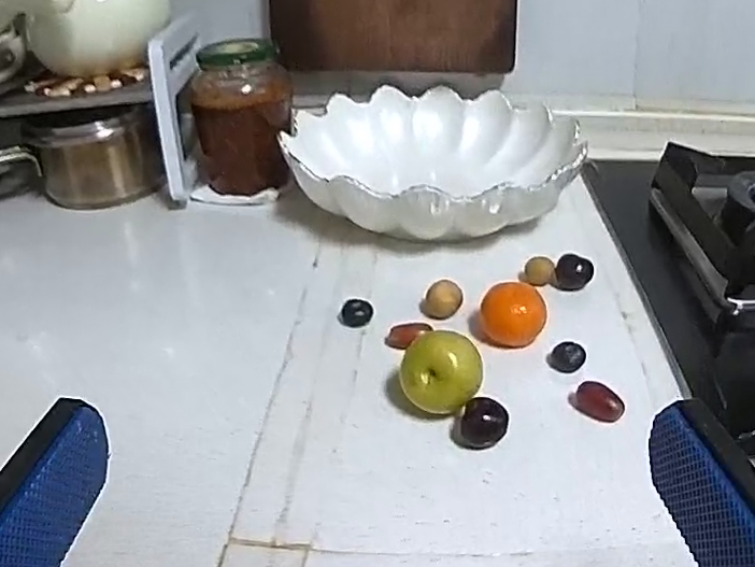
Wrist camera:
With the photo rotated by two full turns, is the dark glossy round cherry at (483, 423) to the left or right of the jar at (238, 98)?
right
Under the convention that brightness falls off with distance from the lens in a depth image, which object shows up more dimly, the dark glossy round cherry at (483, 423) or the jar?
the jar
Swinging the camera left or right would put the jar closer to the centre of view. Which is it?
left
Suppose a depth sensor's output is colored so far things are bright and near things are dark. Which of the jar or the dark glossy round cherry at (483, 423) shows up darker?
the dark glossy round cherry
